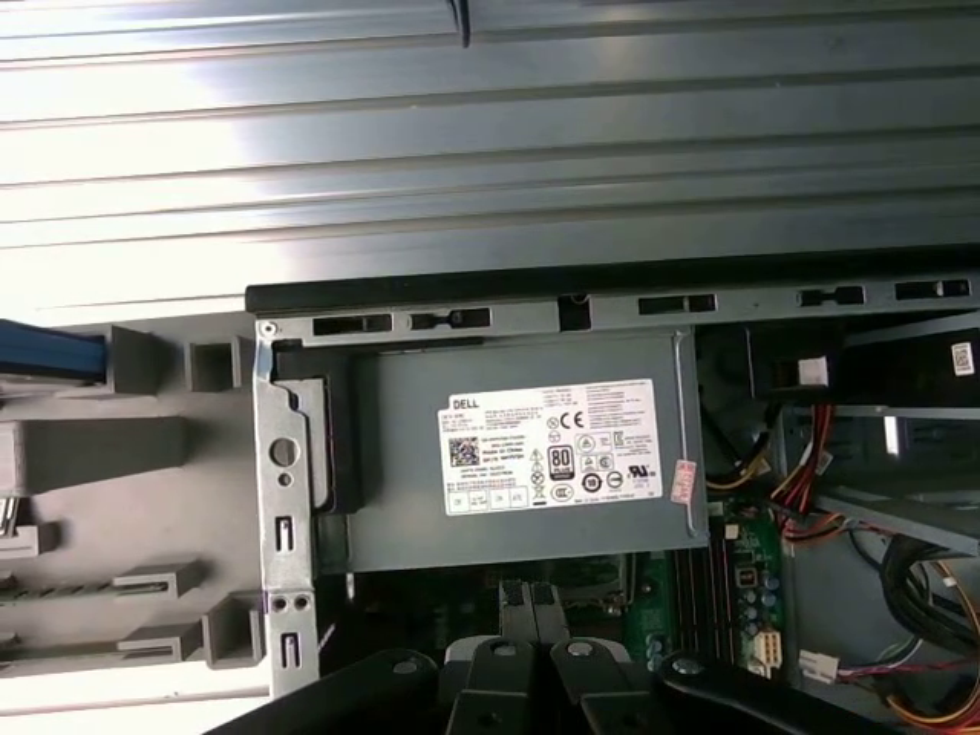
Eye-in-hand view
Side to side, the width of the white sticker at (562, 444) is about 4.3 cm.
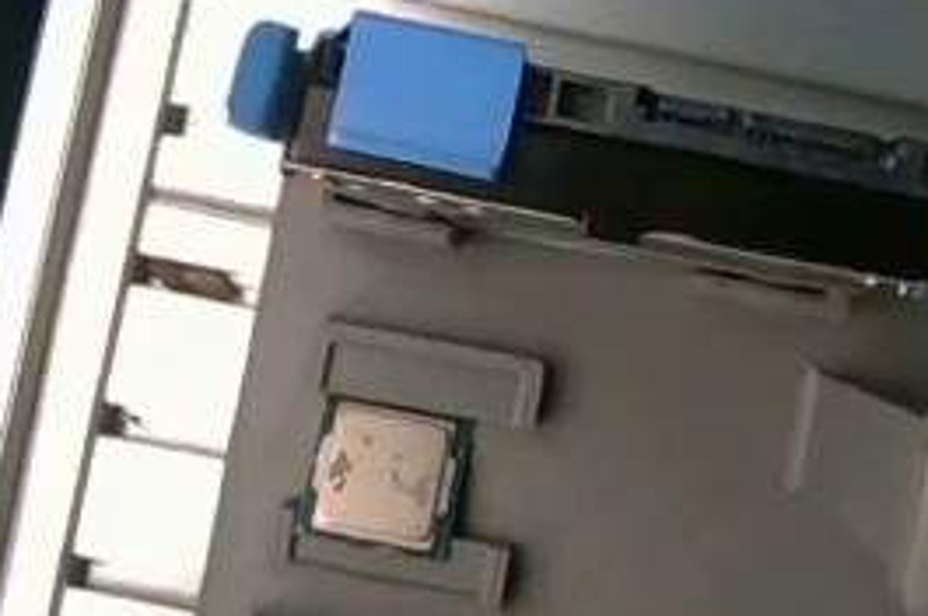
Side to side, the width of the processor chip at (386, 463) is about 3.5 cm.
